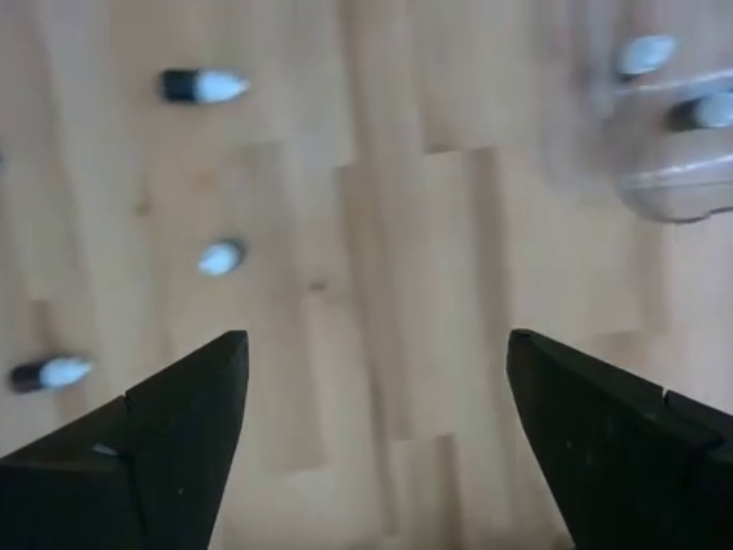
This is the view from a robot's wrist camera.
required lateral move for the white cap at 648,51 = right
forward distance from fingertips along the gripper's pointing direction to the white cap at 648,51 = 7.3 inches
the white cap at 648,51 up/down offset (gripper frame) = up 2.9 inches
